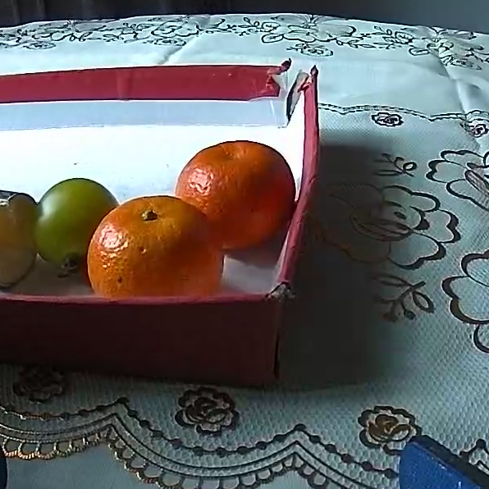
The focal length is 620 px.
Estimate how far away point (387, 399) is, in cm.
17.4
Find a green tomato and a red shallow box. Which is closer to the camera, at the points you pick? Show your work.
Green tomato: pixel (74, 206), depth ≈ 21.4 cm
Red shallow box: pixel (124, 128), depth ≈ 32.5 cm
Depths: 21.4 < 32.5
Answer: green tomato
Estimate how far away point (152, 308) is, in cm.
16.3
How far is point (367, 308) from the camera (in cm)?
20.6
